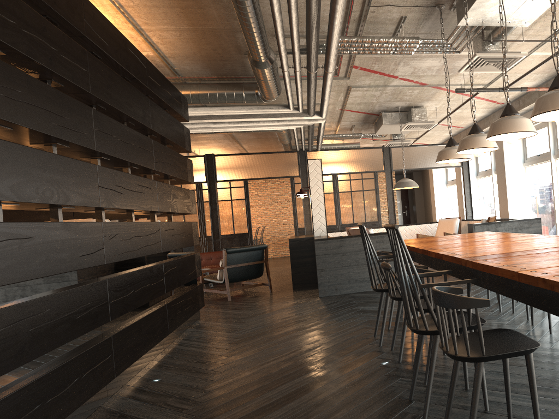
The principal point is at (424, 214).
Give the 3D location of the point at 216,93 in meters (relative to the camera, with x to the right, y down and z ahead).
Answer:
(-2.71, -1.58, 5.93)

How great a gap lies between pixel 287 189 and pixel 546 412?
13.7 meters

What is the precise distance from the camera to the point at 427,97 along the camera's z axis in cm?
806

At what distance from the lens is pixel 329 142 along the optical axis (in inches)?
465

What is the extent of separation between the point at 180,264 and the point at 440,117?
6397 millimetres

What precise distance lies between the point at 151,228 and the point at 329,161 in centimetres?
673

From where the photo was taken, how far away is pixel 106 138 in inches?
128

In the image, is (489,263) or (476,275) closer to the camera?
(489,263)

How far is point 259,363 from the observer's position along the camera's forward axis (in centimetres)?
359

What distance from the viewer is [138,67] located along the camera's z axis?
403cm

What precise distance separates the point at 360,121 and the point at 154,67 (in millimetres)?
5352

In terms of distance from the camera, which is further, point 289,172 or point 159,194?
point 289,172

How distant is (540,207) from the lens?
9.20 m

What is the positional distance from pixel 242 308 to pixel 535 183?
6025 mm

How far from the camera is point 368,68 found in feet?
20.4

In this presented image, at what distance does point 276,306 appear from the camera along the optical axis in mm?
6007

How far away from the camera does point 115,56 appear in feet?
11.6

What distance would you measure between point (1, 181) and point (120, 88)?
5.80 ft

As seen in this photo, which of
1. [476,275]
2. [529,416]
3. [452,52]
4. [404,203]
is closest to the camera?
[529,416]

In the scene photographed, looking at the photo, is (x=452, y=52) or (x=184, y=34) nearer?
(x=184, y=34)

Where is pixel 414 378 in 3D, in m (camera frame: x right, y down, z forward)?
(-0.05, 0.95, 2.62)

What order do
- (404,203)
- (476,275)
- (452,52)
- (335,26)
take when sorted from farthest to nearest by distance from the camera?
(404,203) → (452,52) → (335,26) → (476,275)

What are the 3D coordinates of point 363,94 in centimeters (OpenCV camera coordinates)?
(-99, -198, 752)
